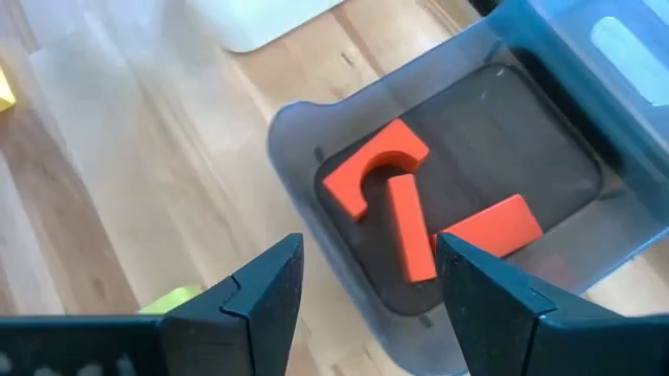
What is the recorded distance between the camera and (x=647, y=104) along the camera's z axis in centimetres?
18.5

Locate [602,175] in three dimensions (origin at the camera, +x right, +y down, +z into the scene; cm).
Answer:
(17.7, -0.8, 22.7)

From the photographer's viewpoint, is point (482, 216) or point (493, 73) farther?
point (493, 73)

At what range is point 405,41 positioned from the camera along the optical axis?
0.265 m

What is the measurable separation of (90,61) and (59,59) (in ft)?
0.084

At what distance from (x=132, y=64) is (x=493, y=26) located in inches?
10.80

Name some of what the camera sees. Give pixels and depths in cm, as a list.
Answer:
- dark grey bin (544, 136): 23.6 cm

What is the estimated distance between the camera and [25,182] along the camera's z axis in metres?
0.244

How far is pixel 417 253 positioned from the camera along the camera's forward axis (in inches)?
7.54

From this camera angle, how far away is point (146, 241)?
23.3cm

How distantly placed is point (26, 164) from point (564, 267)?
0.384m

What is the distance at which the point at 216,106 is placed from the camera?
0.255m

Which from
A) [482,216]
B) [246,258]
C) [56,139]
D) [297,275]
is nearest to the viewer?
[297,275]

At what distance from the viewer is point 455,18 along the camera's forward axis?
0.884ft

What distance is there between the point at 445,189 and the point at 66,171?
0.273m

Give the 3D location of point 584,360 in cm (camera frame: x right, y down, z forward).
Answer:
(3.6, 2.5, 4.9)

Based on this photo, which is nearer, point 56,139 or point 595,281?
point 595,281

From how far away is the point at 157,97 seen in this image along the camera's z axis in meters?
0.257
